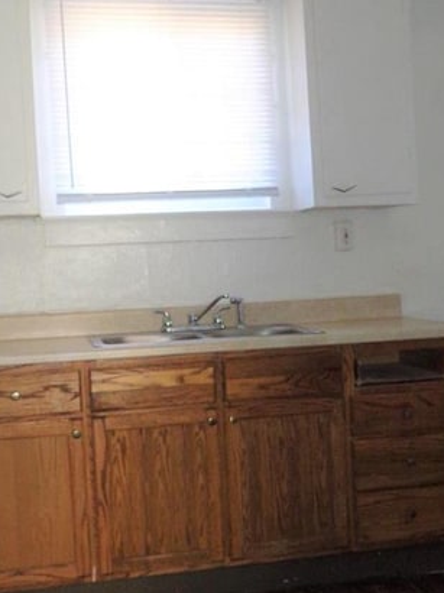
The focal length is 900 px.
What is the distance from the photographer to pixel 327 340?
3102mm

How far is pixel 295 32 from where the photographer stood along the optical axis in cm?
347

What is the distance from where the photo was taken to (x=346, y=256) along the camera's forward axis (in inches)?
145

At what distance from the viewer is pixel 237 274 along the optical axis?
3.60 m

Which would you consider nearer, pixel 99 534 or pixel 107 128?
pixel 99 534

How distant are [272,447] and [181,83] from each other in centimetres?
147

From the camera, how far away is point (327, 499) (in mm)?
3102

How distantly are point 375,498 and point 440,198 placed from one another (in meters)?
1.36

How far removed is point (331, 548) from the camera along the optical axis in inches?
123

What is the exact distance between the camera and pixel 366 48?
3384mm

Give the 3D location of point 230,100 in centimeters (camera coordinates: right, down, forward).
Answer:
(4, -77, 359)

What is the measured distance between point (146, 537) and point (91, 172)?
139 centimetres

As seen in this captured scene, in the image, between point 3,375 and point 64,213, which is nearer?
point 3,375

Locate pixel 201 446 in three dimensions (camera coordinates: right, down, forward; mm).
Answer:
(-67, 500, 3015)

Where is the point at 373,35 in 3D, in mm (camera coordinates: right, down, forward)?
(571, -979, 3392)

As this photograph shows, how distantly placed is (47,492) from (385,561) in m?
1.25

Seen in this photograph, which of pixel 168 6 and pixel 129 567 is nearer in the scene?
pixel 129 567

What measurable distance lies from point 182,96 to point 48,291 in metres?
0.92

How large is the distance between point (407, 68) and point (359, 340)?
1078 millimetres

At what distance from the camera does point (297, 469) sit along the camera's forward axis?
308 cm

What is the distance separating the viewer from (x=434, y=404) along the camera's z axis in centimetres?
318
